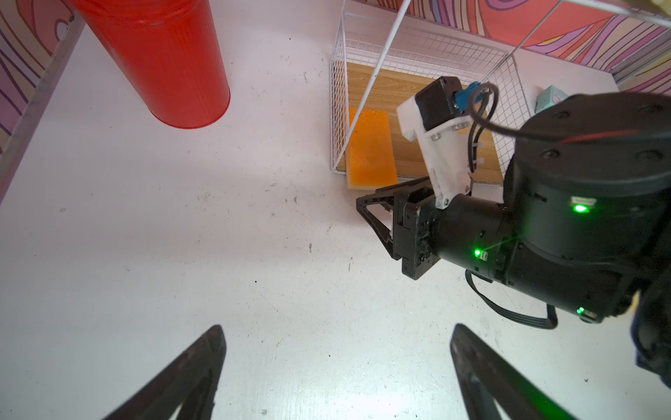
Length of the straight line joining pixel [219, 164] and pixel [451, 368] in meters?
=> 0.388 m
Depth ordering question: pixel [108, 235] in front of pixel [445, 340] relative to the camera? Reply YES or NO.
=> YES
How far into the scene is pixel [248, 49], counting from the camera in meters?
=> 0.376 m
